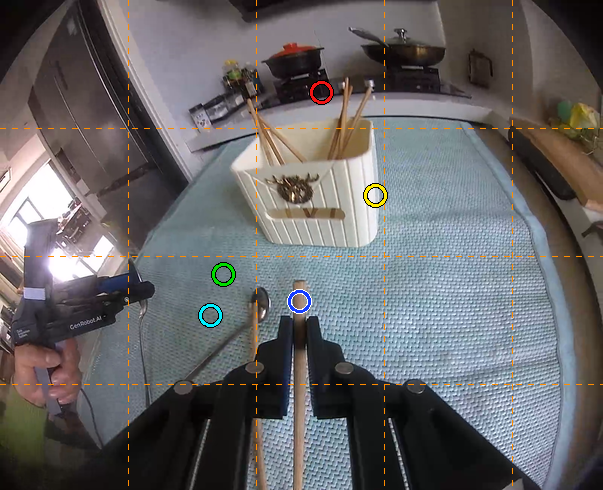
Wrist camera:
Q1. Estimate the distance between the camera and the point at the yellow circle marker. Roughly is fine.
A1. 25 cm

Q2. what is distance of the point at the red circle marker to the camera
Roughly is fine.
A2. 65 cm

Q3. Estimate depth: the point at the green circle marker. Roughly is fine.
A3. 33 cm

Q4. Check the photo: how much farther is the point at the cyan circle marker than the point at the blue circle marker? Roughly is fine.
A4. 16 cm

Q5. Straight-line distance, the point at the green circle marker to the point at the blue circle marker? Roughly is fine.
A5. 23 cm

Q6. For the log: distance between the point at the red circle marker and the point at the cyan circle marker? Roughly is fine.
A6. 78 cm

